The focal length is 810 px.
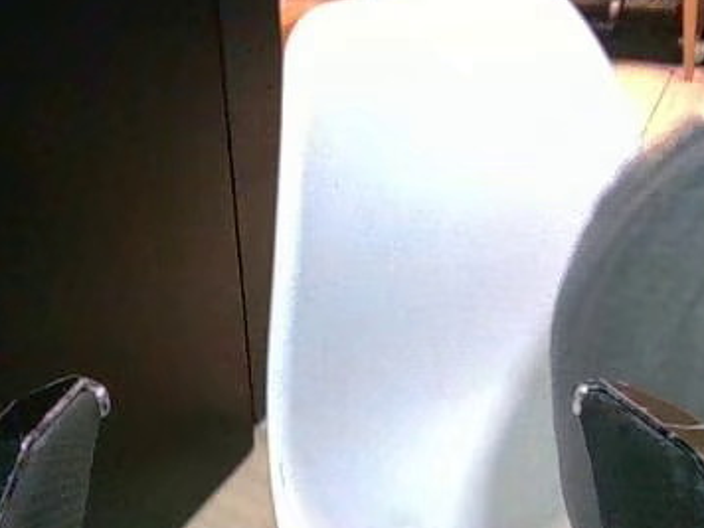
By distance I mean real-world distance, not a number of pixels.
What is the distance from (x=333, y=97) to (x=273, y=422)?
8.35 inches

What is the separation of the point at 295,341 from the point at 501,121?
0.688ft

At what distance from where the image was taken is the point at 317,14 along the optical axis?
0.520m

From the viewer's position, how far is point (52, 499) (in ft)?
0.279

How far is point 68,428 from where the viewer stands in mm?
93

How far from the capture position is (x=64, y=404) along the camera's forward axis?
95 millimetres

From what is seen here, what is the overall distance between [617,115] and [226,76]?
18.06 inches

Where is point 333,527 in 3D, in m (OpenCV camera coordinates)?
(-0.013, 0.179, 0.543)

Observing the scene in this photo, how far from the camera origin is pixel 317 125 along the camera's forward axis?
1.677 ft

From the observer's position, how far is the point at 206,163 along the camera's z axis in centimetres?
90.9

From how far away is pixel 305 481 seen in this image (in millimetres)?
533

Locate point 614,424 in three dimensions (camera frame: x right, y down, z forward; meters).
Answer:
(0.033, 0.021, 0.105)

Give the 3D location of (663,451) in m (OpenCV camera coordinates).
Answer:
(0.035, 0.021, 0.092)

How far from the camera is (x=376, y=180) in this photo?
1.759ft

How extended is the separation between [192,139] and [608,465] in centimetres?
81.7

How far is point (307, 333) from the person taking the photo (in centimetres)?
52.3

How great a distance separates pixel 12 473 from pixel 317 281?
1.455ft

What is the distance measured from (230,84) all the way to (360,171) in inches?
17.05
